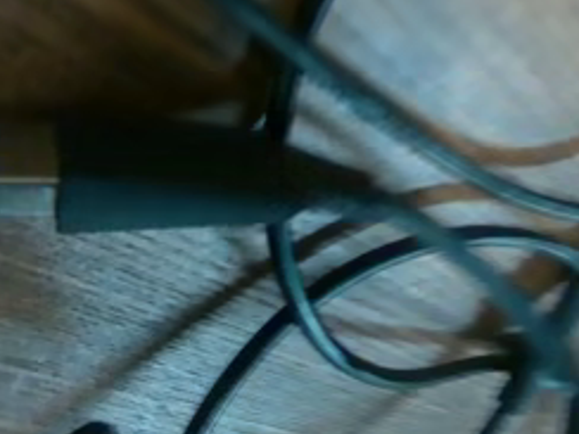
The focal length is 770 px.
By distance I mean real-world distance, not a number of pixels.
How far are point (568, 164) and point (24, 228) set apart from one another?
0.298 feet

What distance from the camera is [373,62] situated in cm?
10.4

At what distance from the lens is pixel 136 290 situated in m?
0.110

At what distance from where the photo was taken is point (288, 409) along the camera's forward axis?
0.459 feet

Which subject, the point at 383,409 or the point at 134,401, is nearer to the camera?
the point at 134,401

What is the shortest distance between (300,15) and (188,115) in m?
0.018

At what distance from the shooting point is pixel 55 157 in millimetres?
85

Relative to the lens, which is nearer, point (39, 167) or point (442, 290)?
point (39, 167)

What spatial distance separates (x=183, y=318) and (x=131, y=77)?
4.0cm

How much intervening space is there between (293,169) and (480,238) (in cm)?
4.7

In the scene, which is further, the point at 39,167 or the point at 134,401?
the point at 134,401

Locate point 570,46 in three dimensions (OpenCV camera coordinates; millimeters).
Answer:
(46, -28, 118)

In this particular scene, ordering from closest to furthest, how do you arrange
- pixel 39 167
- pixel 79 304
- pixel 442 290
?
pixel 39 167 < pixel 79 304 < pixel 442 290

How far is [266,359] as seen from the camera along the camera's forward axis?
0.130 m

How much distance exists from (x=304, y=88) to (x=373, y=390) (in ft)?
0.228

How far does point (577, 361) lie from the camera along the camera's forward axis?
0.178 m

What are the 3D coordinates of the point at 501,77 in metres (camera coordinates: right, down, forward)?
(0.033, -0.022, 0.116)

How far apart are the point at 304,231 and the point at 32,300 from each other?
0.123 ft

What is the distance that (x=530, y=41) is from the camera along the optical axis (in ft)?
0.375

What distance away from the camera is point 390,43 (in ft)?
0.340

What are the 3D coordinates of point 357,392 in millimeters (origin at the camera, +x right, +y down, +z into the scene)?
(13, 33, 146)

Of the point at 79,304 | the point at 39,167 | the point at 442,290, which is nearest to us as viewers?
the point at 39,167

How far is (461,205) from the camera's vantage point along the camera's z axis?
129mm
